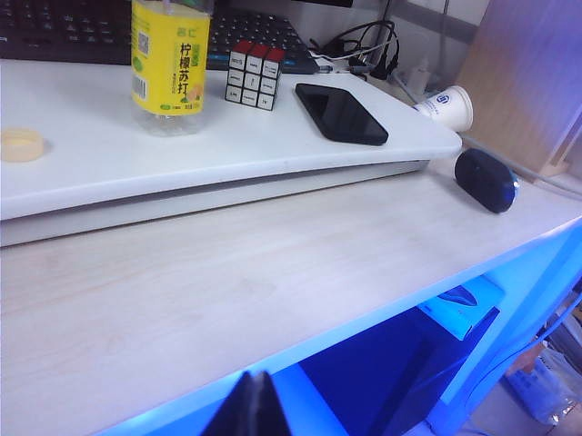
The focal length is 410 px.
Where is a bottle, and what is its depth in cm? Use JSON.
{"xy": [170, 29], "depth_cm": 33.0}
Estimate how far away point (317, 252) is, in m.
0.39
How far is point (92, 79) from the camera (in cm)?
45.5
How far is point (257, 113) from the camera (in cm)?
48.5
